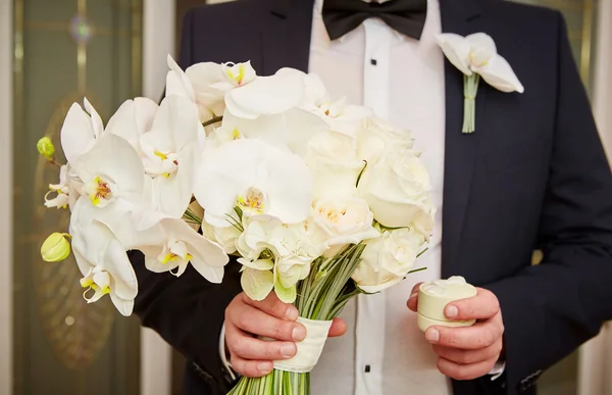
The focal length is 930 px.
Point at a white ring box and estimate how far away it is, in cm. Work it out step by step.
Position in the image: (440, 301)
Opposite edges: (417, 322), (466, 283)
Size in pixels = sqrt((466 - 417)**2 + (322 - 283)**2) = 63 px
True size ~ 5.8 cm
Distance from the camera = focal length * true size / size in pixels = 930 * 5.8 / 63 = 85.6 cm
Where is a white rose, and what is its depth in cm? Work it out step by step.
Position in the image: (399, 191)
Opposite edges: (380, 160), (425, 233)
Size in pixels = sqrt((425 - 380)**2 + (233 - 160)**2) = 86 px
True size ~ 6.9 cm
Distance from the camera = focal length * true size / size in pixels = 930 * 6.9 / 86 = 74.6 cm
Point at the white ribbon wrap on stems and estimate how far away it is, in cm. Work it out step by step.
Position in the image: (307, 347)
Opposite edges: (291, 371), (325, 321)
Size in pixels = sqrt((325 - 291)**2 + (371 - 321)**2) = 60 px
True size ~ 5.3 cm
Distance from the camera = focal length * true size / size in pixels = 930 * 5.3 / 60 = 82.2 cm
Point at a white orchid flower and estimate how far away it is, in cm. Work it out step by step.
Position in the image: (172, 154)
Opposite edges: (168, 213), (176, 96)
Size in pixels = sqrt((176 - 168)**2 + (213 - 96)**2) = 117 px
True size ~ 9.2 cm
Distance from the camera = focal length * true size / size in pixels = 930 * 9.2 / 117 = 73.1 cm
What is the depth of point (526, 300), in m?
0.996
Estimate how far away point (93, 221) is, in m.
0.724
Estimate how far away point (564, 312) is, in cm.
102.1
